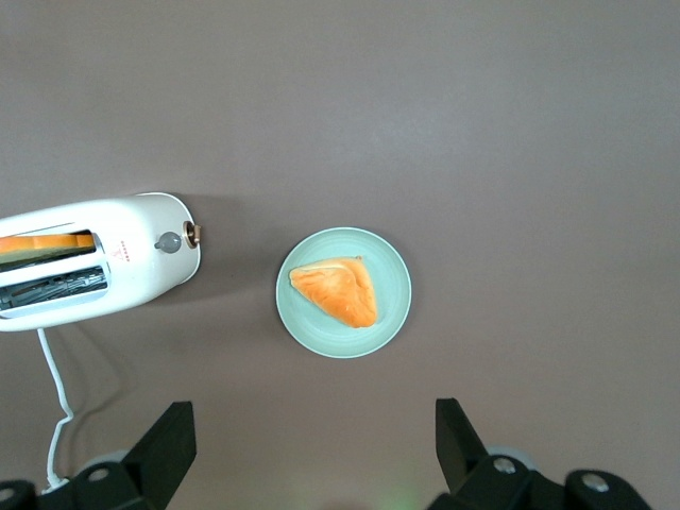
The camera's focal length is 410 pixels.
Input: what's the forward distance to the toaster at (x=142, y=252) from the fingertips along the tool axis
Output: 29.7 cm from the fingertips.
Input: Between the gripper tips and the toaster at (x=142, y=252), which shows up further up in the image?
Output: The toaster at (x=142, y=252) is further up in the image.
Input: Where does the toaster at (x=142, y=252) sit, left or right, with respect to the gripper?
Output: My answer: left.
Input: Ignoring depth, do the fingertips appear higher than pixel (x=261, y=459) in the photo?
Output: Yes.
